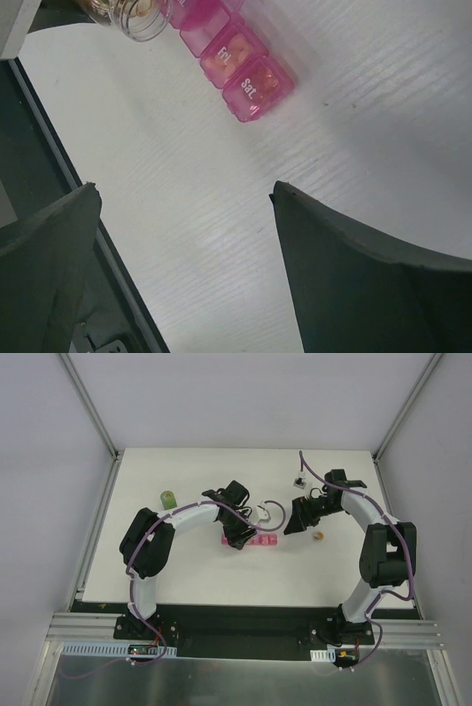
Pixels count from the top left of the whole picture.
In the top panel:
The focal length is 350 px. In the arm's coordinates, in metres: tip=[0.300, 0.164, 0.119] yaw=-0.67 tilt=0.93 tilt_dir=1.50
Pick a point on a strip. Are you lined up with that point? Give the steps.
Strip: pixel (228, 40)
Going straight down, the gripper lands at: (285, 156)
Offset right in the picture ≈ -0.031 m
Offset up in the picture ≈ 0.076 m
Picture right, in the arm's axes = (cos(yaw), sin(yaw)) = (cos(-0.67), sin(-0.67)) = (0.784, -0.621)
Picture up, in the arm's axes = (-sin(yaw), cos(yaw)) = (0.621, 0.784)
Move = offset right × picture right + offset up × picture up = -0.031 × (0.784, -0.621) + 0.076 × (0.621, 0.784) = (0.023, 0.079) m
New position = tip + move = (0.300, 0.164) + (0.023, 0.079) = (0.323, 0.243) m
Distance to move = √(0.023² + 0.079²) = 0.082 m
Lined up (within 0.02 m)? 0.082 ≥ 0.02, so no
